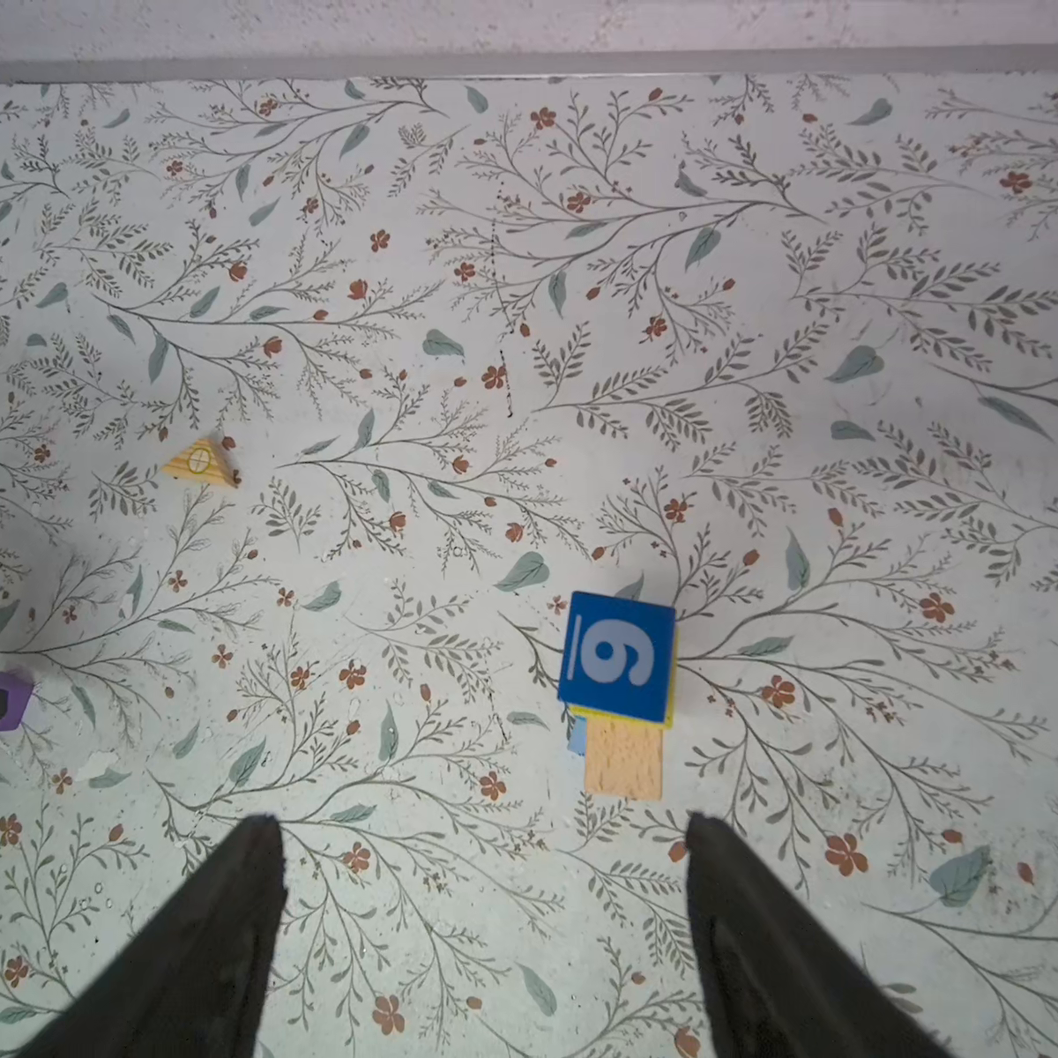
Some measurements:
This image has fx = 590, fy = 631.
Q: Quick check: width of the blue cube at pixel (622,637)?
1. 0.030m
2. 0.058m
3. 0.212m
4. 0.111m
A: 1.
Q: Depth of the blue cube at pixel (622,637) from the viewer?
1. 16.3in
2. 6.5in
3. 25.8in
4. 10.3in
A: 2.
